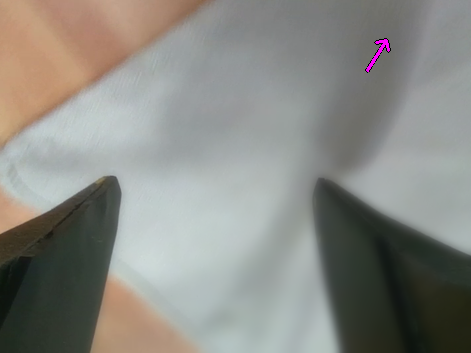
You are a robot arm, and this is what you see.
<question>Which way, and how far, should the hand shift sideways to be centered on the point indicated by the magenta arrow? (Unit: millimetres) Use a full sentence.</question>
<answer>The off-center distance of the point indicated by the magenta arrow from the gripper centerline is 58 mm right.</answer>
